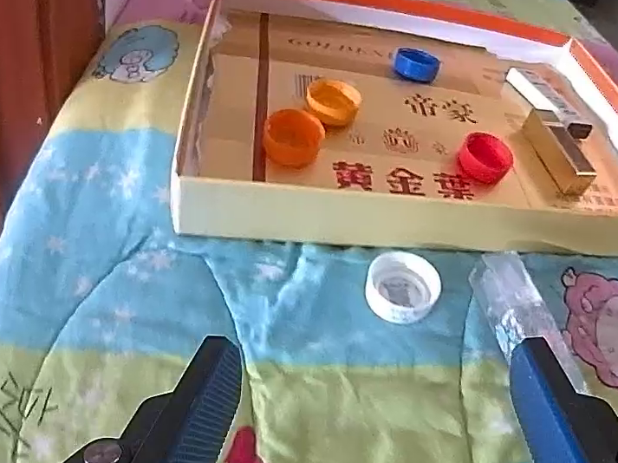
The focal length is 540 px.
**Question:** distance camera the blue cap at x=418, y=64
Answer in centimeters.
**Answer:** 33.9 cm

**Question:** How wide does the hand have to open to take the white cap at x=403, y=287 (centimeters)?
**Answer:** 3.2 cm

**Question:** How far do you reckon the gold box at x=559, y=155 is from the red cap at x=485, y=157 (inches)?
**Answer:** 1.9 in

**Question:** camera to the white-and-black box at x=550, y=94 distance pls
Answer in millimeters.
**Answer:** 374 mm

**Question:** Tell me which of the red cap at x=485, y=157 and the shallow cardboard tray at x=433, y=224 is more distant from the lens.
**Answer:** the red cap

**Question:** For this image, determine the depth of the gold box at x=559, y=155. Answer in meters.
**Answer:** 0.312 m

